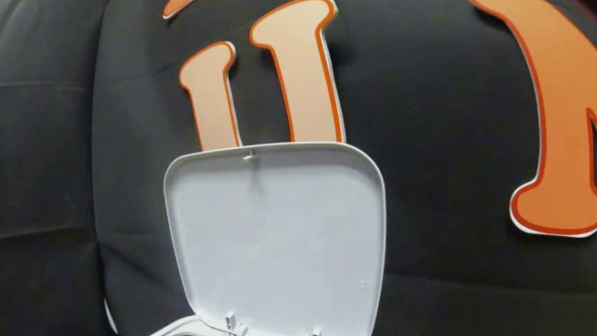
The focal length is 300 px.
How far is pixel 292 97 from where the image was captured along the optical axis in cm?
33.5

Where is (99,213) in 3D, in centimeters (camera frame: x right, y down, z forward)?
(-38.8, 8.5, 47.2)

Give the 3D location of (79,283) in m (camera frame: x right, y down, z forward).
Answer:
(-0.488, 0.272, 0.469)

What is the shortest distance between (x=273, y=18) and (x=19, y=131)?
0.655 meters

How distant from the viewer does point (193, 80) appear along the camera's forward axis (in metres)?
0.396

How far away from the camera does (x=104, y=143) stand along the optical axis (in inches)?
18.11

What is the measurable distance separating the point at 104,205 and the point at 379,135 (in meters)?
0.497

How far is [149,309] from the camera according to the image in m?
0.427

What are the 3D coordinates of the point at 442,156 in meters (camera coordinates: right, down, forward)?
(0.142, -0.020, 0.268)

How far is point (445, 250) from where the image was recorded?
0.272 meters

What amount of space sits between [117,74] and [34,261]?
54.8 cm

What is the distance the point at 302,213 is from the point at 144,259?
37.4 cm

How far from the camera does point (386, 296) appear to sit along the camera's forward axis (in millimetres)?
313

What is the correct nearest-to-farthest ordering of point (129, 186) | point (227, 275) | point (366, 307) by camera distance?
1. point (366, 307)
2. point (227, 275)
3. point (129, 186)

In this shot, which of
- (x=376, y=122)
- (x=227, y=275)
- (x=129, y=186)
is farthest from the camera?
(x=129, y=186)

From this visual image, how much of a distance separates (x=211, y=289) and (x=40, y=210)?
530 mm

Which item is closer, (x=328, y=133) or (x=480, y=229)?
(x=480, y=229)

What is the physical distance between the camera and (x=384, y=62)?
0.283 metres

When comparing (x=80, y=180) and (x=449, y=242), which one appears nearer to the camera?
(x=449, y=242)

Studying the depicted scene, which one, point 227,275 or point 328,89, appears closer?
point 227,275

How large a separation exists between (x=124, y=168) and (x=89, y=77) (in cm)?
33.8

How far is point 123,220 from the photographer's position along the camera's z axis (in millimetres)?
453

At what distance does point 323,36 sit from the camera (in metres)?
0.303
